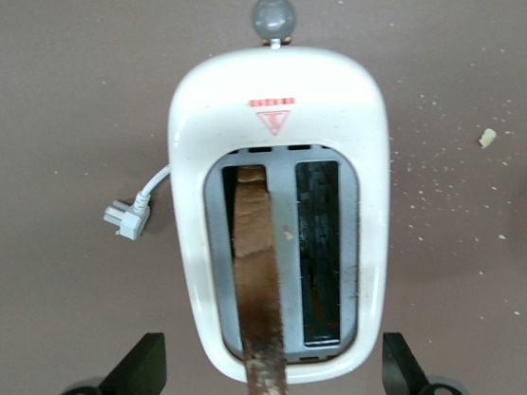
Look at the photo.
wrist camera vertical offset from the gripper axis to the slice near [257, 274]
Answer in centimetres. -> 3.1 cm up
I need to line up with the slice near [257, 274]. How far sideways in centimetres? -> 0.7 cm to the left
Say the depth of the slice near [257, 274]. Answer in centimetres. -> About 15.9 cm
